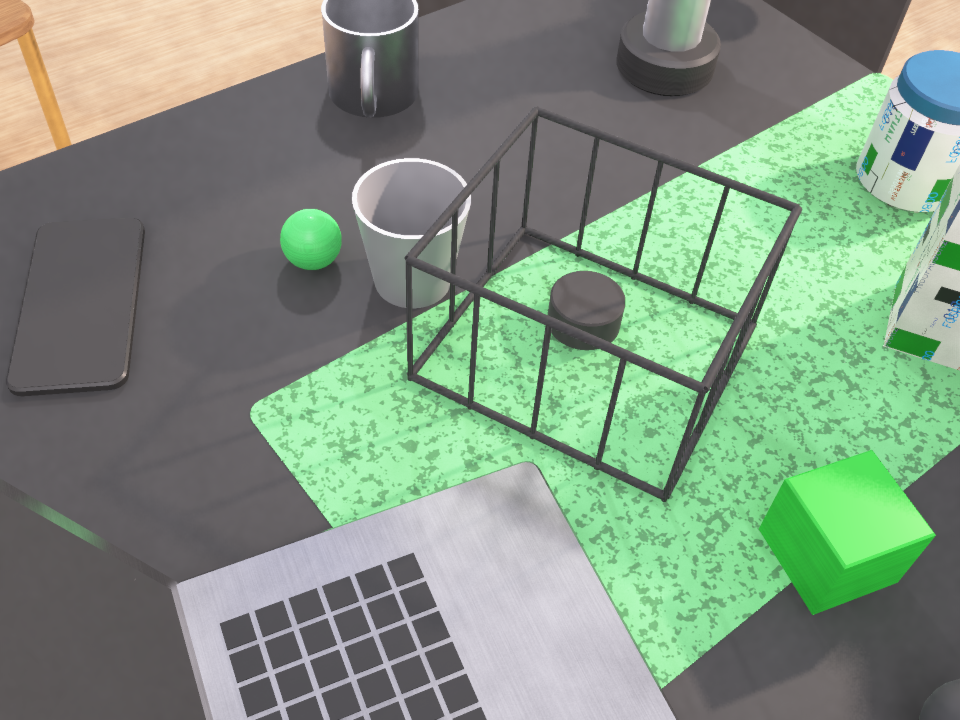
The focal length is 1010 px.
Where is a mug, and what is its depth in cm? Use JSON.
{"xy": [371, 55], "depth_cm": 77.3}
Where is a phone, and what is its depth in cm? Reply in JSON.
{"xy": [78, 308], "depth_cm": 67.9}
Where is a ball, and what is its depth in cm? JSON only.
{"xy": [310, 239], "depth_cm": 69.0}
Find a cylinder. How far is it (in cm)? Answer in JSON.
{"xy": [587, 306], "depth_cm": 67.4}
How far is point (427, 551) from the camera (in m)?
0.57
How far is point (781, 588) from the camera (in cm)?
58.1
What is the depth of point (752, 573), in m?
0.59
